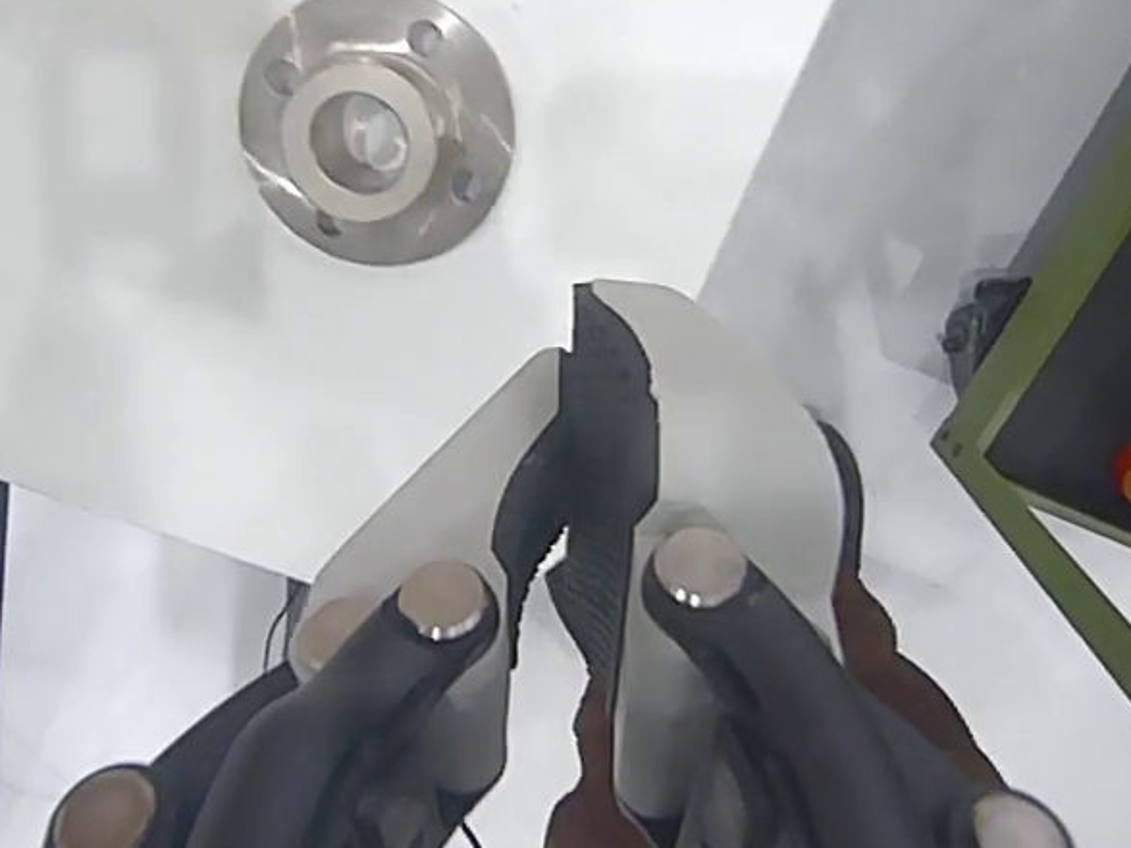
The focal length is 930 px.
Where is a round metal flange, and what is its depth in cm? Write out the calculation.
Position in the image: (372, 105)
Endpoints: (239, 126), (513, 126)
Size in pixels = 513 - 239 = 274 px
Actual size ≈ 5.5 cm
Depth = focal length × actual size / size in pixels = 930 × 5.5 / 274 = 18.7 cm
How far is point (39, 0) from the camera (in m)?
0.18
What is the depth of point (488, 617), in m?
0.09
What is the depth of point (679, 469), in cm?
9.7
